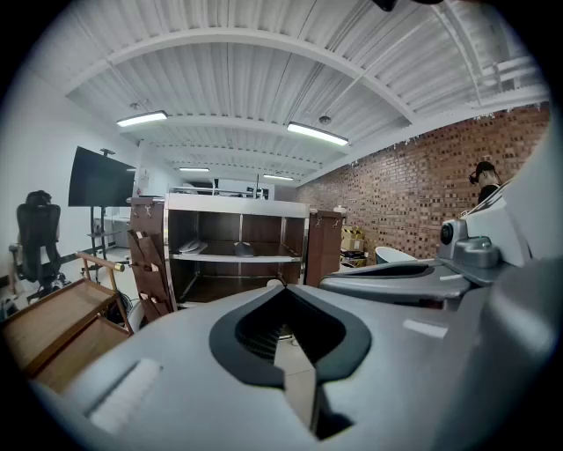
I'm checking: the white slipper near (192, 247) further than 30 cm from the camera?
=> Yes
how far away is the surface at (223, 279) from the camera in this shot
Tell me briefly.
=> It's 98 cm away.
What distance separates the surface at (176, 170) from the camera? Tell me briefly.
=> 432 cm or so.
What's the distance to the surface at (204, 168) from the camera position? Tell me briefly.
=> Maybe 410 cm.
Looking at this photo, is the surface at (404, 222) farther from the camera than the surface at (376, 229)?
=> No
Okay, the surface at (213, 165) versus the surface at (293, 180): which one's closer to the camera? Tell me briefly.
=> The closer one is the surface at (213, 165).
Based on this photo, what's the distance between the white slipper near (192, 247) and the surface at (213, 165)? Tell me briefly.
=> Looks like 514 cm.
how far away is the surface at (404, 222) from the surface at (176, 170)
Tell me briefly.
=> Looks like 706 cm.
